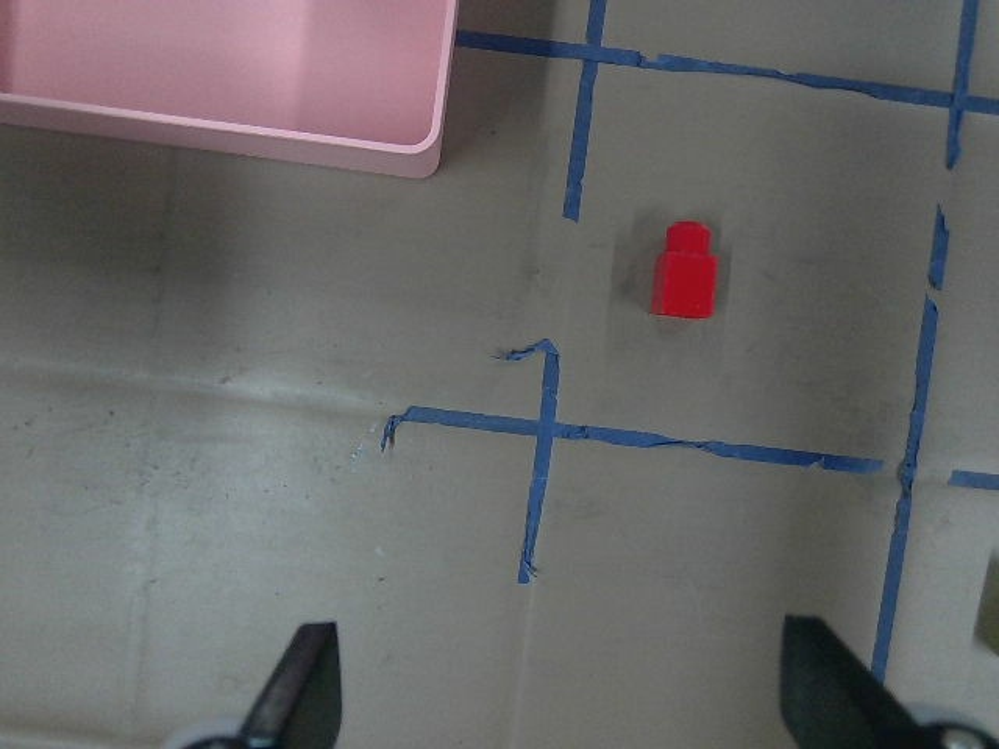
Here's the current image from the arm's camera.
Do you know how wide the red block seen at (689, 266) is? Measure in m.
0.036 m

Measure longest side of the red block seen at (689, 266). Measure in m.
0.059 m

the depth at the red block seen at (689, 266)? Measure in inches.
17.0 in

